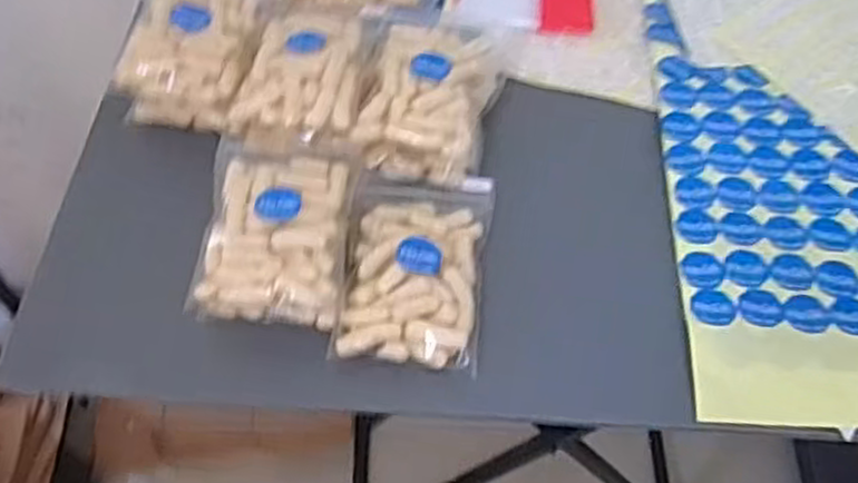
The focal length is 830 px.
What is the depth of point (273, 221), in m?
0.512
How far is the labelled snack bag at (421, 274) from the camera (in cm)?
53.3
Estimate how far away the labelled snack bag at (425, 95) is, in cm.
60.5
